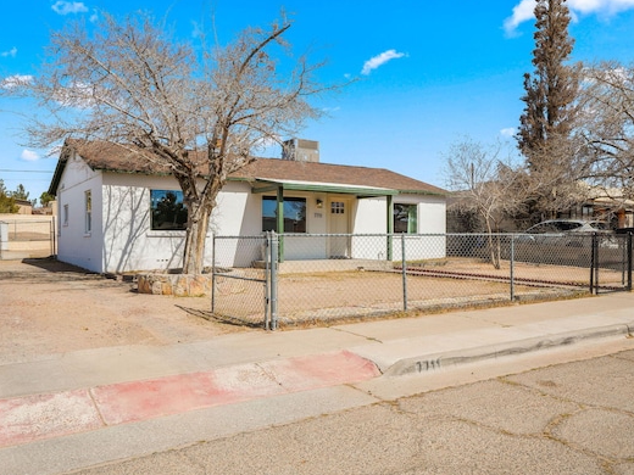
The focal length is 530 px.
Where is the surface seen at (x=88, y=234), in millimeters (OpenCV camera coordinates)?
(-7793, -101, 18052)

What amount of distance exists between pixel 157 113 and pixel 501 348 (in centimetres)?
907

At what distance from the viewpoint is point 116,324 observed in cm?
835

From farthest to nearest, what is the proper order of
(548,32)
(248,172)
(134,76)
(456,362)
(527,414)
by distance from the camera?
(548,32)
(248,172)
(134,76)
(456,362)
(527,414)

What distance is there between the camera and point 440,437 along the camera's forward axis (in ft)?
13.0

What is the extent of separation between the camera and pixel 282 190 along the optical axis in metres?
18.0

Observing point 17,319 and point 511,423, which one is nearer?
point 511,423

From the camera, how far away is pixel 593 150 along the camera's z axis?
756 inches

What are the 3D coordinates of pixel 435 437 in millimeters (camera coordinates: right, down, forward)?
(907, 1530, 3977)

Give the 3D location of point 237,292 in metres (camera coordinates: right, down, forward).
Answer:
(-1.84, 1.28, 12.11)

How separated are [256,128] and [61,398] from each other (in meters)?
8.61

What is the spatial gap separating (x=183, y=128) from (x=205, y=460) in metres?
9.53

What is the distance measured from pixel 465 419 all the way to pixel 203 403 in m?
2.37

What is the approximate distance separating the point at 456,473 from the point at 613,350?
4.87 metres

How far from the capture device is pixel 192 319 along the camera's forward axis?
344 inches

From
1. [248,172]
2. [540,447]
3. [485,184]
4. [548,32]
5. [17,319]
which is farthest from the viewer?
[548,32]

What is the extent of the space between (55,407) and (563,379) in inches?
198

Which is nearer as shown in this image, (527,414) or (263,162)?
(527,414)

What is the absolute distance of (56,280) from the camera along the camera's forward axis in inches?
599

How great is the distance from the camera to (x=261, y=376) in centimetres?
561

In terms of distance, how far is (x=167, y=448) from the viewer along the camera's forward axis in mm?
3889

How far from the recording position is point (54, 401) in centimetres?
476
